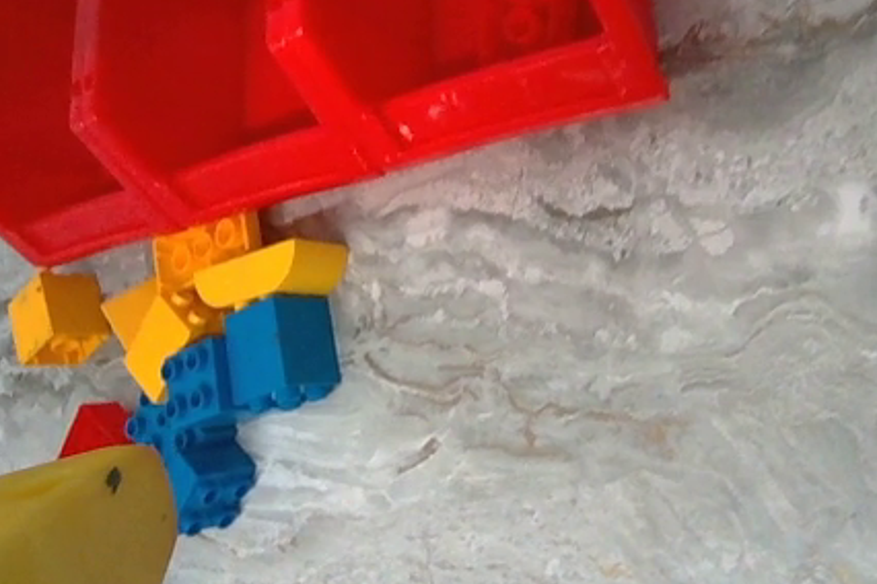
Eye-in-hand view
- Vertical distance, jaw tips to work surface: 0.180 m
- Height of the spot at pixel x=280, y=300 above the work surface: 0.027 m
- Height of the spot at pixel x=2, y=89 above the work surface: 0.059 m
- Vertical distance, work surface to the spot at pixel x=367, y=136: 0.044 m
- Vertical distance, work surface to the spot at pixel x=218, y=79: 0.020 m
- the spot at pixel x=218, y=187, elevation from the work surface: 0.039 m
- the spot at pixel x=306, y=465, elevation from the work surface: 0.000 m
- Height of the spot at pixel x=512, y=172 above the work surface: 0.000 m
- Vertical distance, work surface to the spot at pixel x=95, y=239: 0.034 m
